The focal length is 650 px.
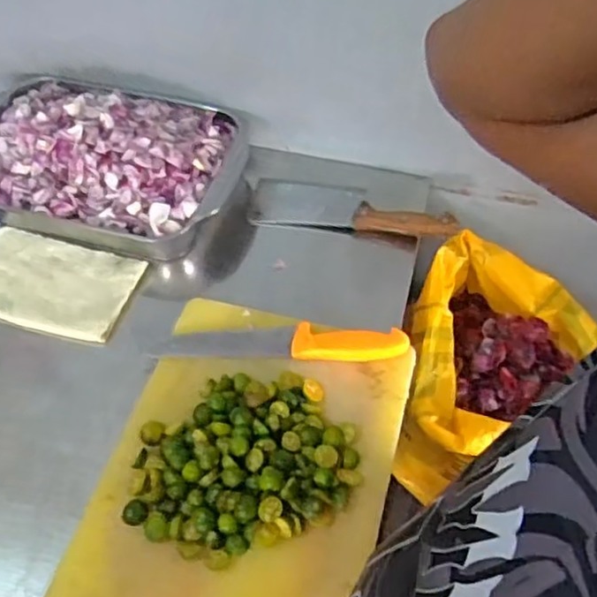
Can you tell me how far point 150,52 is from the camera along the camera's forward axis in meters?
0.94

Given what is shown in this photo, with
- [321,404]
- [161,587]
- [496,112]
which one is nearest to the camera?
[496,112]

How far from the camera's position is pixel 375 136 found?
0.99 meters

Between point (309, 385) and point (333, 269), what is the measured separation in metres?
0.25

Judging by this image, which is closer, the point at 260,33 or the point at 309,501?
the point at 309,501

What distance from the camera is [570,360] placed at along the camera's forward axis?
0.91 m

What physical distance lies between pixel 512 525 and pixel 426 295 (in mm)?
719

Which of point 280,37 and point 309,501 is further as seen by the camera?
point 280,37

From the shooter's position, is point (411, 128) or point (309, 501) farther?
point (411, 128)

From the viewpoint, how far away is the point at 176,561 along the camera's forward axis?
679 mm

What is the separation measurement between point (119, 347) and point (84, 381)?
0.06m

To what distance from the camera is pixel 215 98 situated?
0.99 m

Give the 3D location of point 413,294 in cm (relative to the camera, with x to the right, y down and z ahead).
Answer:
(18.2, -0.7, 101.3)

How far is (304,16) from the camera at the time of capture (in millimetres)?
862

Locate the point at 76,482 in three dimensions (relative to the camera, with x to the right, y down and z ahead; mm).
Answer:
(-247, 205, 751)

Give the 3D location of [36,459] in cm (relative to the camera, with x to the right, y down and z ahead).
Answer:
(-29.9, 18.4, 77.1)

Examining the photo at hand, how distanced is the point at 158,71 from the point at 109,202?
0.807ft

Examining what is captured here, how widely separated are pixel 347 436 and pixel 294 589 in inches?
6.38

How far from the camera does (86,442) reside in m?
0.78

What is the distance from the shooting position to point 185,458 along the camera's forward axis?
0.72m

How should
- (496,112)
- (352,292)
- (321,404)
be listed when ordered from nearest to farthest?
1. (496,112)
2. (321,404)
3. (352,292)

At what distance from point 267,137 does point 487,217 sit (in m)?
0.38

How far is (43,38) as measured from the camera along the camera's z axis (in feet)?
3.13
